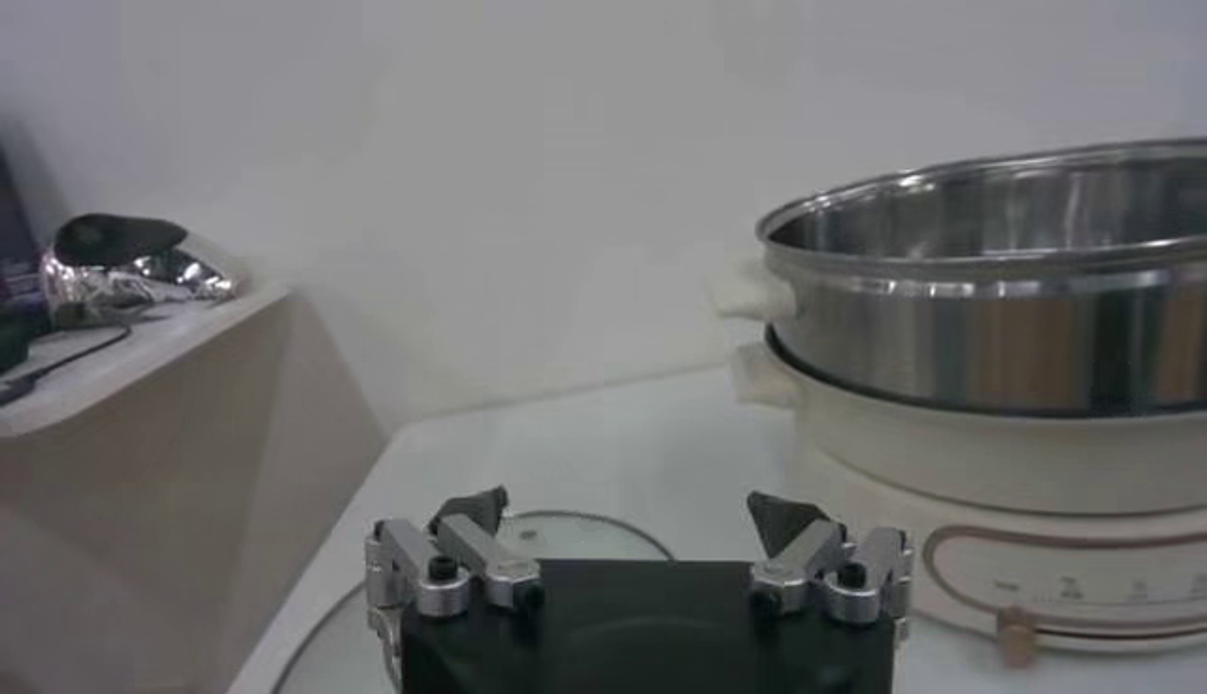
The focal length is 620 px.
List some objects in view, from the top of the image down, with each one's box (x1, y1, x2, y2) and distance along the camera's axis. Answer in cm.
stainless steel steamer pot: [758, 140, 1207, 417], 23.8 cm
white electric cooker: [732, 343, 1207, 662], 28.7 cm
glass lid: [273, 511, 673, 694], 43.3 cm

